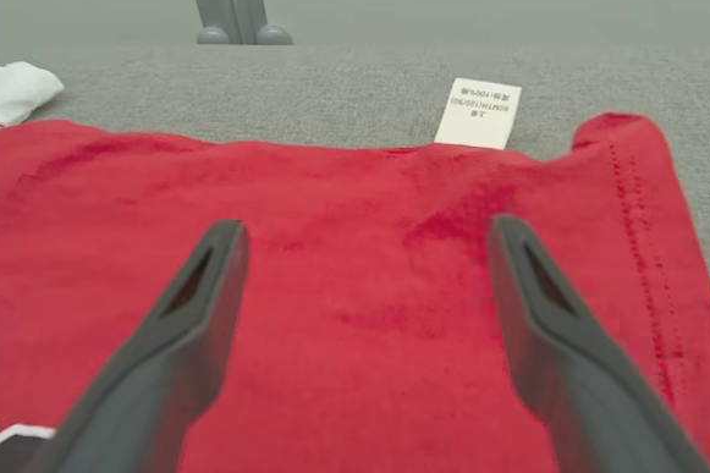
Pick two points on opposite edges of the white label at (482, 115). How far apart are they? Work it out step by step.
Real size ~ 2.7 cm
Edge pixels: (444, 109), (515, 120)
Apparent size = sqrt((515 - 444)**2 + (120 - 109)**2) = 72 px
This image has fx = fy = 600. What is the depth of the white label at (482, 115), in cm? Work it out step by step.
Depth = focal length * real size / apparent size = 600 * 2.7 / 72 = 22.5 cm
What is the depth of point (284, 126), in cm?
26.8
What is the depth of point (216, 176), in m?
0.226
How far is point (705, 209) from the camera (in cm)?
20.7
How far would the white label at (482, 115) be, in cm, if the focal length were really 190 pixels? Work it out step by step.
Depth = focal length * real size / apparent size = 190 * 2.7 / 72 = 7.1 cm
